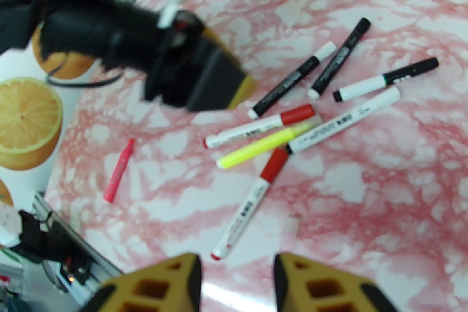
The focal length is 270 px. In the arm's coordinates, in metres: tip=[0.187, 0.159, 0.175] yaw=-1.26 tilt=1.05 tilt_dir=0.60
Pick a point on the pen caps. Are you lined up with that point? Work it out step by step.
Pen caps: at (297, 113)
Where the gripper would land, going straight down: (322, 263)
Gap right in the picture: about -0.005 m
Gap up in the picture: about 0.163 m
Picture right, in the arm's axes = (cos(yaw), sin(yaw)) = (cos(-1.26), sin(-1.26)) = (0.306, -0.952)
Picture up, in the arm's axes = (-sin(yaw), cos(yaw)) = (0.952, 0.306)
Move = gap right * picture right + gap up * picture up = -0.005 * (0.306, -0.952) + 0.163 * (0.952, 0.306) = (0.154, 0.055) m
Target = tip + move = (0.187, 0.159) + (0.154, 0.055) = (0.341, 0.214) m
Length of the move = sqrt(0.154^2 + 0.055^2) = 0.164 m
Lined up (within 0.02 m)? 0.164 >= 0.02, so no
